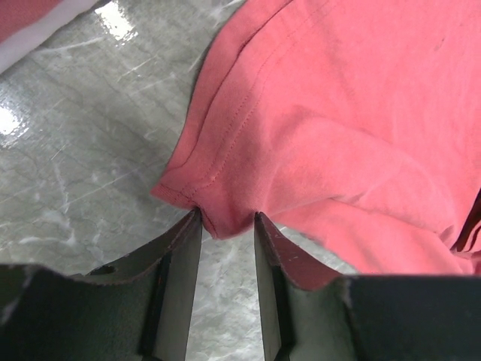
Estimate the distance from the fingertips to the red fabric at (333, 123). Use a full sentence. Measured at the fingertips, my distance to the red fabric at (333, 123) is 0.10 metres.
